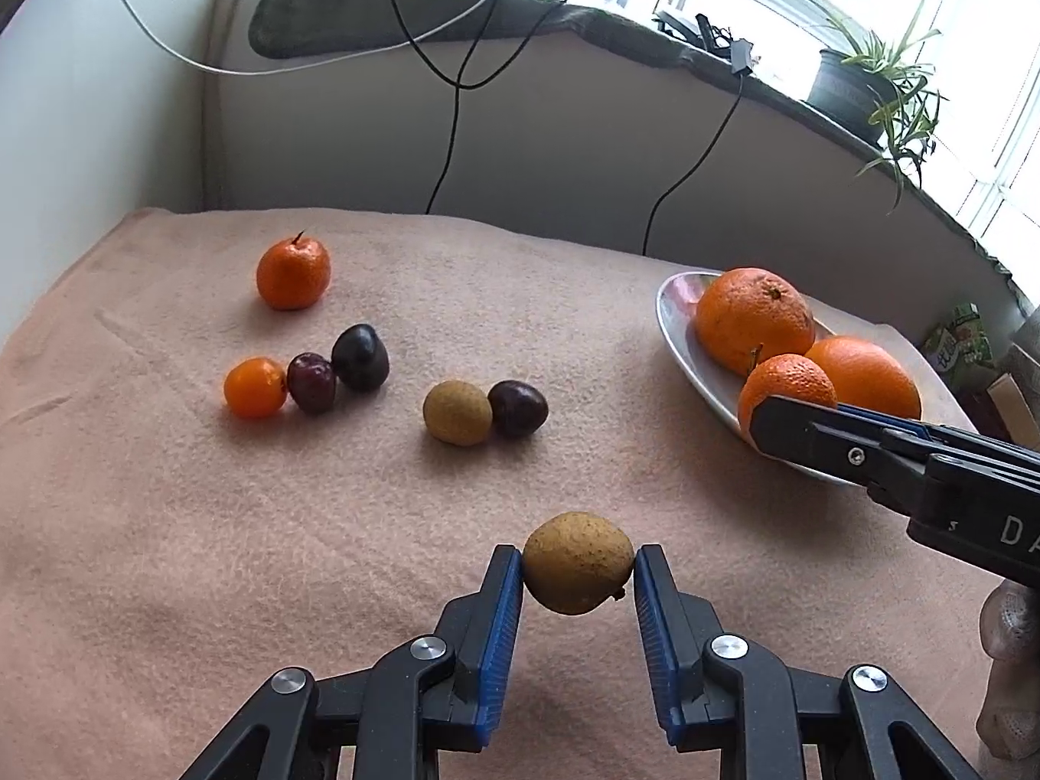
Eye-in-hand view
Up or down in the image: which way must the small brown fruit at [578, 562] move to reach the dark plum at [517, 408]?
up
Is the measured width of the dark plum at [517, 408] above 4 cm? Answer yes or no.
no
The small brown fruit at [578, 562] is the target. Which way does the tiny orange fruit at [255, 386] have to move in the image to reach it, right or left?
right
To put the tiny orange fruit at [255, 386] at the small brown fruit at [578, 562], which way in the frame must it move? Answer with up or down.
down
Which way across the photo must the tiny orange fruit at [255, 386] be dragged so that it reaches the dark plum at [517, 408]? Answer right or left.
right
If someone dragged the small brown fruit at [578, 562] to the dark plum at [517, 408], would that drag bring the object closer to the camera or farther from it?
farther
